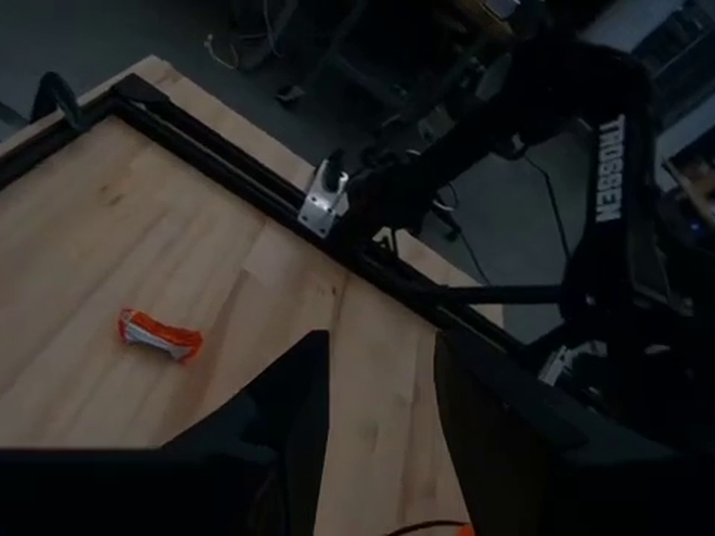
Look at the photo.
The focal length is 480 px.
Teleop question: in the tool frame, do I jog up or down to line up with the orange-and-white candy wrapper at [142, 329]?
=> down
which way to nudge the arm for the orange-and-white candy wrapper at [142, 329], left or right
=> left
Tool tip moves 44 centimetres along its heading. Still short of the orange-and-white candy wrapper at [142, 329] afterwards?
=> no
